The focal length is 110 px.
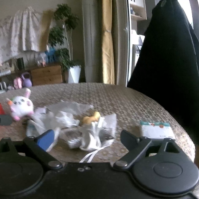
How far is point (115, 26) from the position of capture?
142.5 cm

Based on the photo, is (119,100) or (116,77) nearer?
(119,100)

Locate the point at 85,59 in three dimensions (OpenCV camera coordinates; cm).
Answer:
(-22.2, -67.2, 180.6)

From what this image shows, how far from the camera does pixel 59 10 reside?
4.251 ft

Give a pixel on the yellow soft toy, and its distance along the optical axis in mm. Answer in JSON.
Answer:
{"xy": [91, 117], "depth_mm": 354}

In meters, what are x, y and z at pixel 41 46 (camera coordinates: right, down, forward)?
(-0.972, -0.923, 1.622)

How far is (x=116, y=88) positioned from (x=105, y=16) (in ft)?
4.261

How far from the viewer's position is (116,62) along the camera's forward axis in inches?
65.80

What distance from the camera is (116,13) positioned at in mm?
1310

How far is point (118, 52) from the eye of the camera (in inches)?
62.01

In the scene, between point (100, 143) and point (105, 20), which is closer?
point (100, 143)

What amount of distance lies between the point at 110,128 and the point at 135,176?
280mm

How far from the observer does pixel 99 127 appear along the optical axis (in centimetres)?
31.1

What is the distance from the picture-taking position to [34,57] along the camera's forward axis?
1.745 metres

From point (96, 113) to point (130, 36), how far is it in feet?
4.792

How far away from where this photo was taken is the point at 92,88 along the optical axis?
68.0cm

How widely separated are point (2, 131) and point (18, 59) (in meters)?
1.837

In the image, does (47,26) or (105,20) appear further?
(47,26)
